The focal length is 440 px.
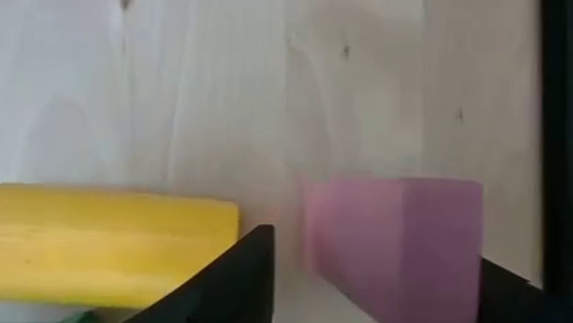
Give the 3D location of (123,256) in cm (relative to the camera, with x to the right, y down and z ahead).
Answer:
(-3.7, 2.2, 10.1)

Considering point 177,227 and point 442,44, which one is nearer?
point 177,227

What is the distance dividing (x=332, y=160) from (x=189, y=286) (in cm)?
8.0

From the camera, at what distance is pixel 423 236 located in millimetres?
68

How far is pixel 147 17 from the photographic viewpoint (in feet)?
0.442

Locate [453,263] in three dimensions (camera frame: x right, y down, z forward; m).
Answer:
(0.026, 0.016, 0.068)

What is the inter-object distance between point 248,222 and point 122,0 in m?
0.077

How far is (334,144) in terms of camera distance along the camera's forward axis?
14.4 centimetres

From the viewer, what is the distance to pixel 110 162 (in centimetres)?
13.1

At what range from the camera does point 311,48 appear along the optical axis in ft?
0.473

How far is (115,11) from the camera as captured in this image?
0.436ft

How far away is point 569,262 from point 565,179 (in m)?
0.029

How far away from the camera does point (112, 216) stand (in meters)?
0.104

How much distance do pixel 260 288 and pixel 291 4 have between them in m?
0.096

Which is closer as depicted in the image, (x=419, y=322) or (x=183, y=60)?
(x=419, y=322)

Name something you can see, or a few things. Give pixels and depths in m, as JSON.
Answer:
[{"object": "pink block", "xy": [397, 249], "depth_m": 0.069}, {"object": "yellow cylinder", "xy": [101, 242], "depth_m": 0.101}]

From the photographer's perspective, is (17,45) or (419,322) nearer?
(419,322)

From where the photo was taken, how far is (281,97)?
14.2cm
